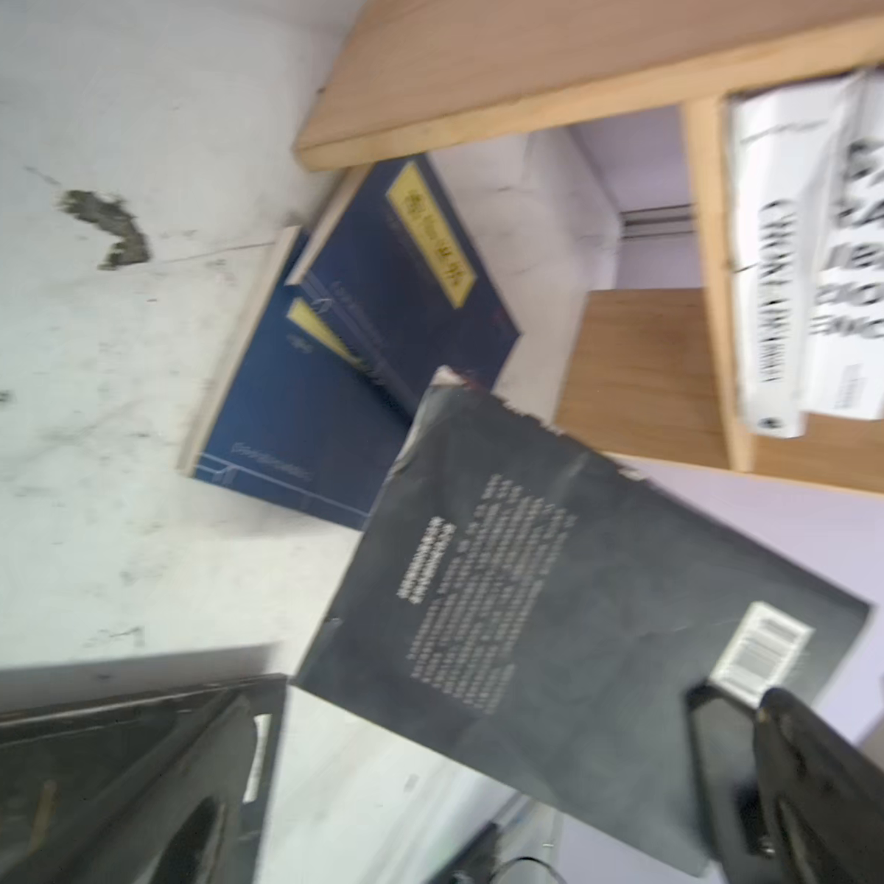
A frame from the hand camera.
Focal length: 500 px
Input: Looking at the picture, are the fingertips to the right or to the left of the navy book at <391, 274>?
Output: right
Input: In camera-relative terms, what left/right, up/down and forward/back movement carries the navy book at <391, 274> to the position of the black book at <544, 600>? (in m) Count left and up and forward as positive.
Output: [-0.087, -0.157, -0.094]
